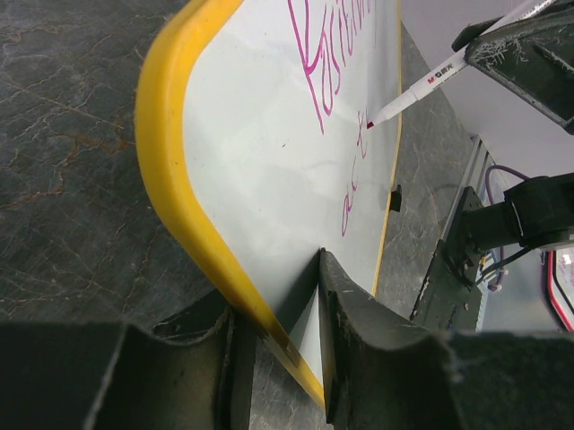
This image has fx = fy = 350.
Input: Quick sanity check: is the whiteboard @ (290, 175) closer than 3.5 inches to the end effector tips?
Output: Yep.
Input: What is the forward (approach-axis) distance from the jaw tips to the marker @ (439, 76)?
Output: Estimated 4.4 inches.
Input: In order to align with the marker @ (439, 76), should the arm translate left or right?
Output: I'm going with right.
